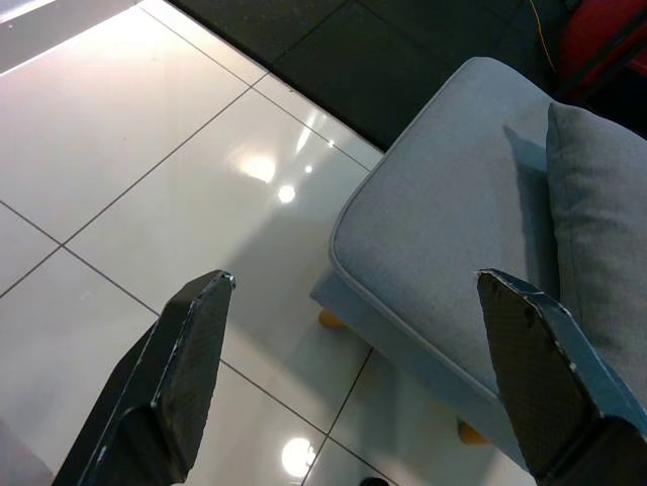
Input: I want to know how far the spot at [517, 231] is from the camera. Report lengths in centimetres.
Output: 55.2
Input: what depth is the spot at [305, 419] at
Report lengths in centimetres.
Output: 74.7
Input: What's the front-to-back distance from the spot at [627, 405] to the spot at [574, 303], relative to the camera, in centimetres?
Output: 40.3
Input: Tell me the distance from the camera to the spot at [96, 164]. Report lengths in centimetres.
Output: 83.7
